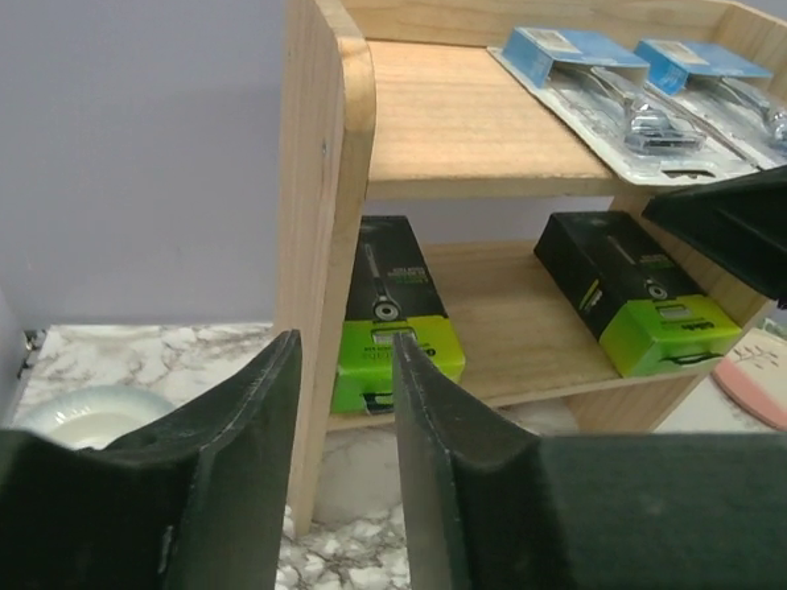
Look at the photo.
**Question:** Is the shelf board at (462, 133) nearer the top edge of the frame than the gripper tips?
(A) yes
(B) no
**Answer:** A

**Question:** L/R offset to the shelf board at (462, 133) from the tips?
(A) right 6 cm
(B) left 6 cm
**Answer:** A

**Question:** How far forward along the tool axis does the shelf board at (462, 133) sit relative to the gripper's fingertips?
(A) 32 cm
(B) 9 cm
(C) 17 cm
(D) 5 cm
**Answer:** C

